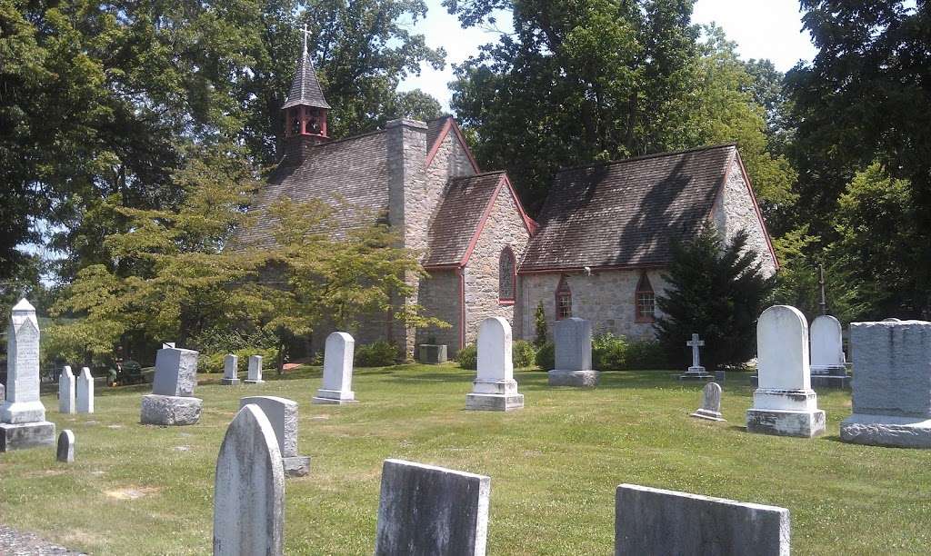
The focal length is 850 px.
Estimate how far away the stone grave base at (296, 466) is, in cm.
986.7
